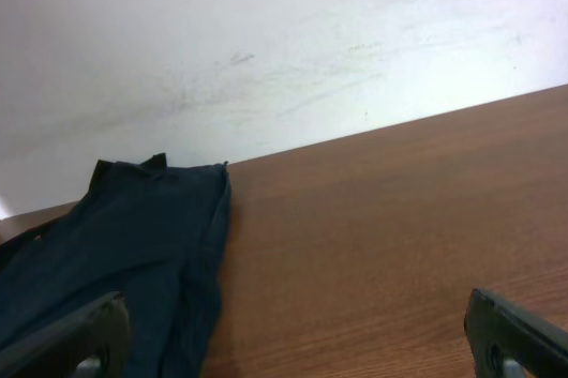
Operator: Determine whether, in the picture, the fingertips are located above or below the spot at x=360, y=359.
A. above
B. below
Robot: A
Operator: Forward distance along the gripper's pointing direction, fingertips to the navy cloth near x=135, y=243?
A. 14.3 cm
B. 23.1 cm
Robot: B
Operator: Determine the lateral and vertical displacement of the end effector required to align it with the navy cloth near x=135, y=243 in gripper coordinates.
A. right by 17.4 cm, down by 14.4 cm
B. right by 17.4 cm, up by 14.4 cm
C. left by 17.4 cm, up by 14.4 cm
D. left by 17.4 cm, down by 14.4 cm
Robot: D
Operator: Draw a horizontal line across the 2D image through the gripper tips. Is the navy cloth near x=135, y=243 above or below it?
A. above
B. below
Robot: A
